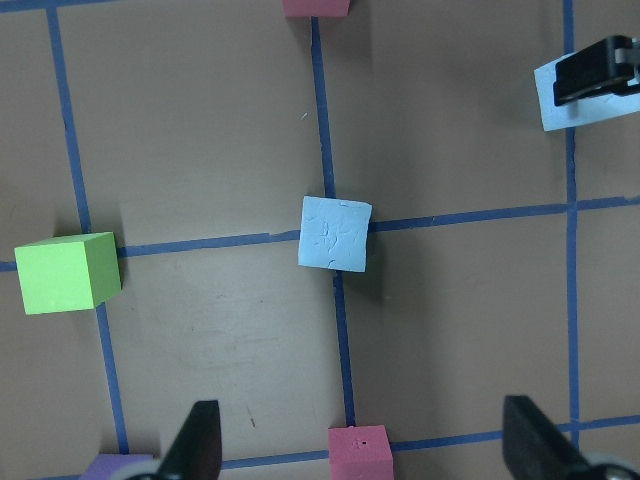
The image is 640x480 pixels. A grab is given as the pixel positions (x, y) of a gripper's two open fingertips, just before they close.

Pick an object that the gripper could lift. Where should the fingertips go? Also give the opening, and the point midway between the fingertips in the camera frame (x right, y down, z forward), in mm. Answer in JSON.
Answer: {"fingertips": [[289, 226], [374, 235]], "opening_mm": 79, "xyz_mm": [9, -10, 431]}

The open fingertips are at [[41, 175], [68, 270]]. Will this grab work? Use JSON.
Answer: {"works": false, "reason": "finger_hits_object"}

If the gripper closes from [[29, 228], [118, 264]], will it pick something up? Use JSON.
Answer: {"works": true}

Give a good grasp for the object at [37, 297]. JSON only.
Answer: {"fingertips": [[51, 224], [78, 316]]}

